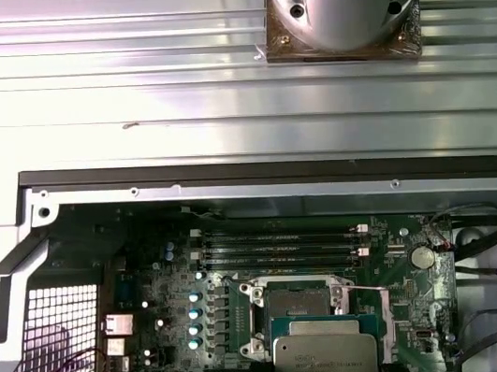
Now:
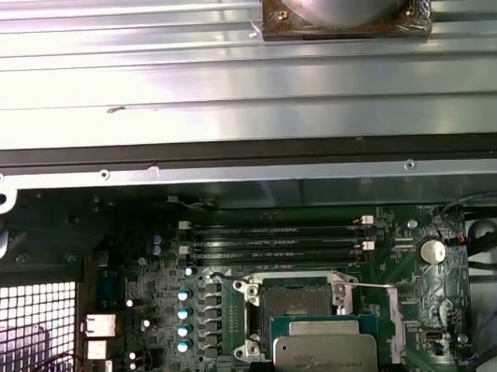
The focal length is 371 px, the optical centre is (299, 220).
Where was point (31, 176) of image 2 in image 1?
[71, 192]
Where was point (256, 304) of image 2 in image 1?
[261, 305]
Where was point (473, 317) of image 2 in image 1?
[459, 317]
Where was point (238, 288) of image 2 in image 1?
[244, 290]
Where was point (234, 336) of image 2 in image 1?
[240, 334]
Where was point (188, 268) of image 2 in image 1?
[198, 272]
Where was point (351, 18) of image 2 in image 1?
[348, 42]
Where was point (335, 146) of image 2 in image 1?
[331, 168]
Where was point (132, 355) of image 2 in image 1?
[147, 352]
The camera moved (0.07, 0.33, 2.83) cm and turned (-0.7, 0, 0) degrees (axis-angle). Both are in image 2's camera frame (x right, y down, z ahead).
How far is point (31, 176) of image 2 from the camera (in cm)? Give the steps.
In image 1: (71, 192)
Lens distortion: small
With the camera's turn undone = (71, 192) rotated by (0.7, 0, 0) degrees = (71, 187)
Parallax in x = 71 − 31 = 40 px
Pixels from centre = 71 − 299 = -228 px
Depth = (focal length × move right − pixels from centre × move ahead) ÷ parallax = (371 × 0.07 − (-228) × 2.83) ÷ 40 = (25.97 − (-645.24)) ÷ 40 = 671.21 ÷ 40 = 16.8 cm
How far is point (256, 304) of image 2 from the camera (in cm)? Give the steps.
In image 1: (261, 305)
Lens distortion: small
With the camera's turn undone = (261, 305) rotated by (0.7, 0, 0) degrees = (261, 300)
Parallax in x = 261 − 256 = 5 px, too small to triangulate
Depth ≈ 30.4 cm
